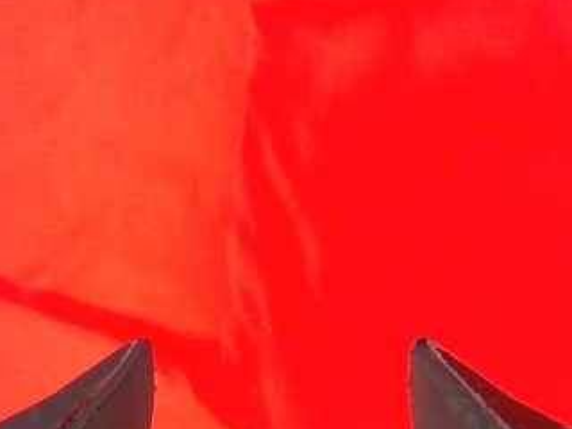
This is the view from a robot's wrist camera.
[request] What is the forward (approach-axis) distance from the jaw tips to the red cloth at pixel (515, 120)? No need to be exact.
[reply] 93 millimetres.
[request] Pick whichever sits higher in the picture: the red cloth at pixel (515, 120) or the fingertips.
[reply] The red cloth at pixel (515, 120).
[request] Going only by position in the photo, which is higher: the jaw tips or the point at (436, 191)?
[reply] The point at (436, 191).
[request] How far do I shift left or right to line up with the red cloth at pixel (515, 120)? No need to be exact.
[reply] 72 millimetres right.
